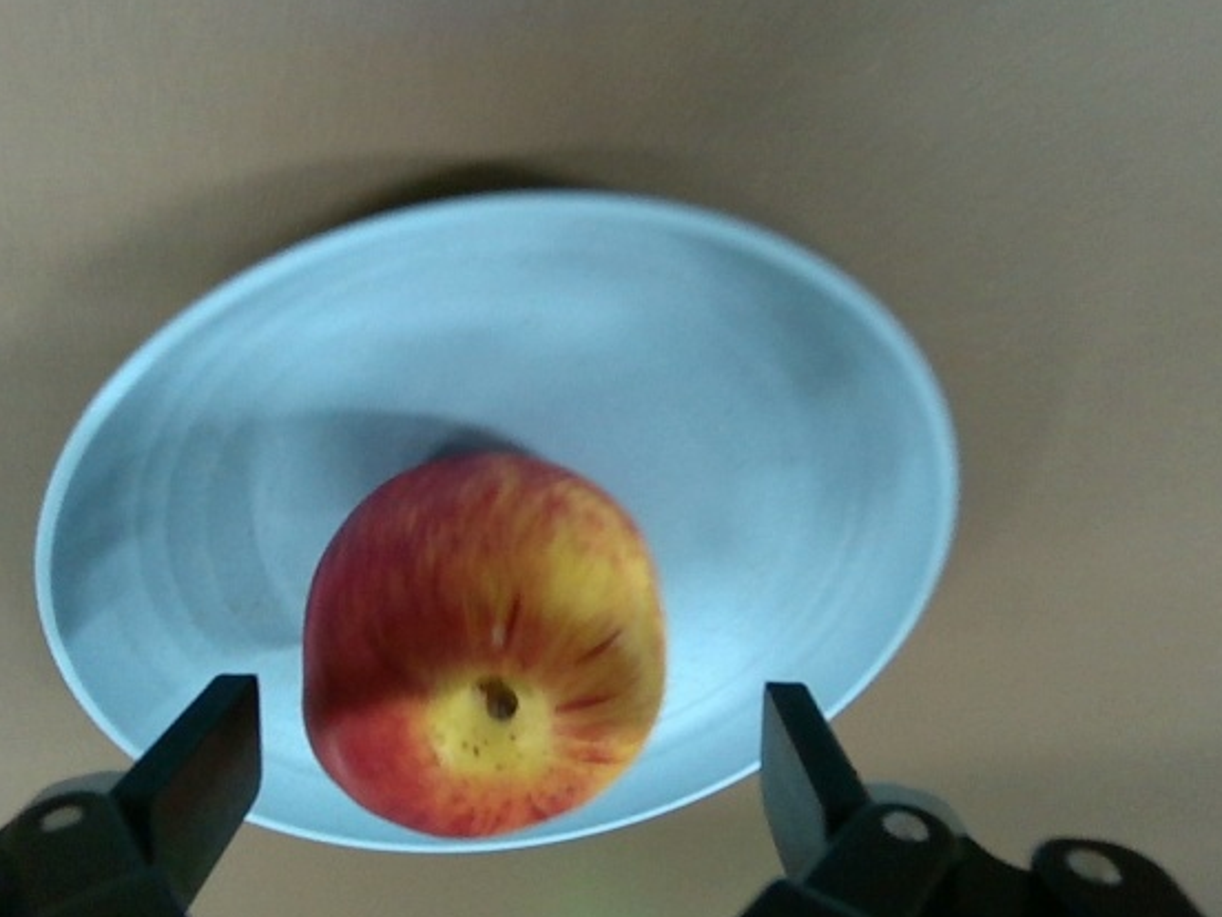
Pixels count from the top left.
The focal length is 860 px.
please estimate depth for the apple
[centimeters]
About 14.3 cm.
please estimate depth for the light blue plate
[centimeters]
About 19.0 cm.
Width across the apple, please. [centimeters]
About 6.5 cm.
